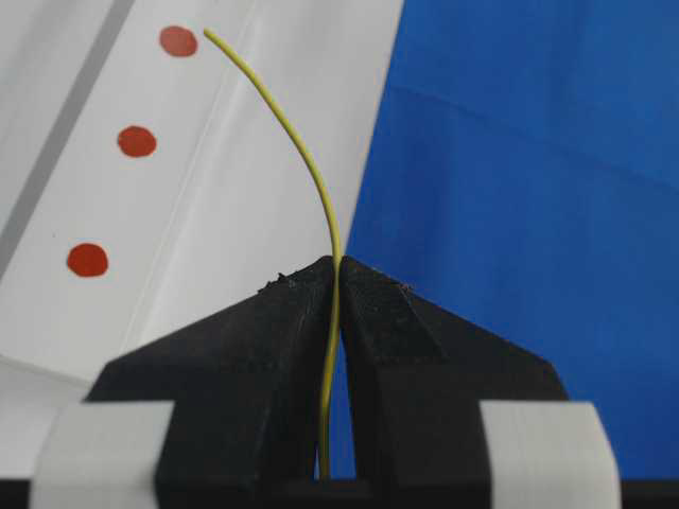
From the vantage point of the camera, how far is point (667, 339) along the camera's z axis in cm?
39.0

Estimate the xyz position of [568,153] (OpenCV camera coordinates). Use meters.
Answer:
(0.148, -0.060, 0.416)

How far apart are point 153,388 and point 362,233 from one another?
0.946 ft

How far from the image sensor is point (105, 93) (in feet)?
1.018

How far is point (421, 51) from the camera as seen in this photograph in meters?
0.405

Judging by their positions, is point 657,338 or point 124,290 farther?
point 657,338

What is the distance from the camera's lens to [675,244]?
1.364 ft

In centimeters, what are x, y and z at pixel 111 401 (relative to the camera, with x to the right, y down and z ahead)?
(-2.3, 1.6, 7.1)

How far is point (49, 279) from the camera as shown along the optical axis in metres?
0.277

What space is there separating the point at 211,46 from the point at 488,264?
0.187 metres

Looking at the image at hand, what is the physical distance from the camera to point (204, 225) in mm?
326

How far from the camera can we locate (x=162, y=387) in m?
0.073

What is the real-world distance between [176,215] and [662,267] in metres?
0.289

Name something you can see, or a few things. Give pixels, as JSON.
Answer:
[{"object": "solder", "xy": [306, 157]}]

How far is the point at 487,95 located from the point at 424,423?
0.370 meters

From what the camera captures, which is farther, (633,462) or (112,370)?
(633,462)

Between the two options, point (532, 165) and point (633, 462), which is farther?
point (532, 165)

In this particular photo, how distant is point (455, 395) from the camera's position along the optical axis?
0.237ft
